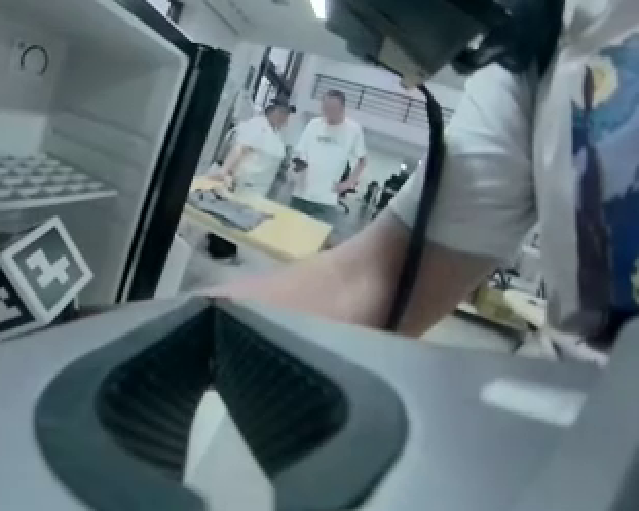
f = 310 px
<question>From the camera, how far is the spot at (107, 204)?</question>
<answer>Roughly 294 mm from the viewpoint.</answer>
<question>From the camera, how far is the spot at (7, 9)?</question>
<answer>Roughly 127 mm from the viewpoint.</answer>
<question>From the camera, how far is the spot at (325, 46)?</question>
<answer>Roughly 3381 mm from the viewpoint.</answer>
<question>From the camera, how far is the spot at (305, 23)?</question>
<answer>Roughly 3059 mm from the viewpoint.</answer>
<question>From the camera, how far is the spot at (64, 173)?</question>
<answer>Roughly 265 mm from the viewpoint.</answer>
